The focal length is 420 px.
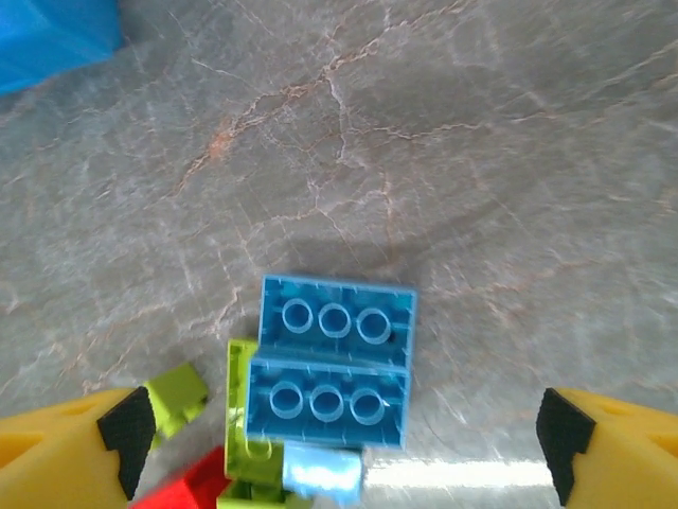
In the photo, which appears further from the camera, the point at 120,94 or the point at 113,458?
the point at 120,94

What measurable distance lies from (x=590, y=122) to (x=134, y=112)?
0.215 meters

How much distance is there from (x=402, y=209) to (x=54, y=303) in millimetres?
199

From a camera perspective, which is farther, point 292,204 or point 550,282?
point 292,204

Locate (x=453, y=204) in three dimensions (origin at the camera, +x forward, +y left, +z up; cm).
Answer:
(17.7, -4.7, 2.0)

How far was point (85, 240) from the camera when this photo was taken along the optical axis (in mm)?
223

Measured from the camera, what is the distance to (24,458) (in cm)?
6.1

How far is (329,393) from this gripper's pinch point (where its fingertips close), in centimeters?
7.8

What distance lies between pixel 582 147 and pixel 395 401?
126 millimetres

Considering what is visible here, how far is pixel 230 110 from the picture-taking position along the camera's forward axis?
0.201 metres

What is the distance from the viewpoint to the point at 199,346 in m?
0.208

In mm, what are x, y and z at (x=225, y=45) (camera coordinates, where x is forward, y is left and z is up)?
(201, 58, 101)

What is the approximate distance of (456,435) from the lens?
0.588 feet

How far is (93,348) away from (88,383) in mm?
20

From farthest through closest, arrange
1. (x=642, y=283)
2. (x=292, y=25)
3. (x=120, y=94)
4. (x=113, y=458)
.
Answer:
(x=120, y=94) → (x=292, y=25) → (x=642, y=283) → (x=113, y=458)

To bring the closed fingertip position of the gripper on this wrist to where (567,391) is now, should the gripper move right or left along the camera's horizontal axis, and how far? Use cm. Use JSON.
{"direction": "right", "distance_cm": 4.6}

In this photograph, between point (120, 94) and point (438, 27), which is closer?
point (438, 27)

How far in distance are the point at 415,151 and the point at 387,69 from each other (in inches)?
1.53

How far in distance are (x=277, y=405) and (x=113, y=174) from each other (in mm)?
150

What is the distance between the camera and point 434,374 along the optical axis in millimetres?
181

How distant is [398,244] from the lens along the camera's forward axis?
18.3cm

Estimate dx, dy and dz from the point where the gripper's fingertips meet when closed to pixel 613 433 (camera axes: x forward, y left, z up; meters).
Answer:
(-0.024, -0.045, 0.004)

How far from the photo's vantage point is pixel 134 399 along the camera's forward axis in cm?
8.6

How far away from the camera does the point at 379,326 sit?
167 millimetres

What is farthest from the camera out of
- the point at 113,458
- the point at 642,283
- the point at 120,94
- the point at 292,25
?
the point at 120,94

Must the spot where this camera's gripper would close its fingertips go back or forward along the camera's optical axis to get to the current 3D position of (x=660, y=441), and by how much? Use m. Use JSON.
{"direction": "back", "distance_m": 0.025}

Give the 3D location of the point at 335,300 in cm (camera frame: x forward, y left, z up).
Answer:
(17.1, 0.3, -2.0)
